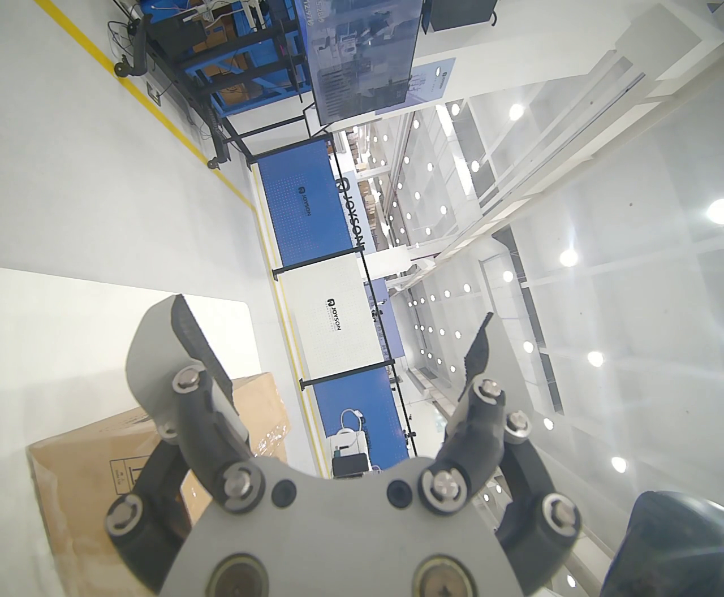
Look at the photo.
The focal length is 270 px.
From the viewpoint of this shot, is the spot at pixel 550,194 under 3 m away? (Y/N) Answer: N
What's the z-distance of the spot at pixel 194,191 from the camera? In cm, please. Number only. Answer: 198
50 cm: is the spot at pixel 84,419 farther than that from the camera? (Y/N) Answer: N
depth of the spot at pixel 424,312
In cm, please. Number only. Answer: 744
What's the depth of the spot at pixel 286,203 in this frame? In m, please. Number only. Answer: 3.27
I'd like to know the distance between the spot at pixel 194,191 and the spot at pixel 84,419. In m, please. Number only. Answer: 2.09
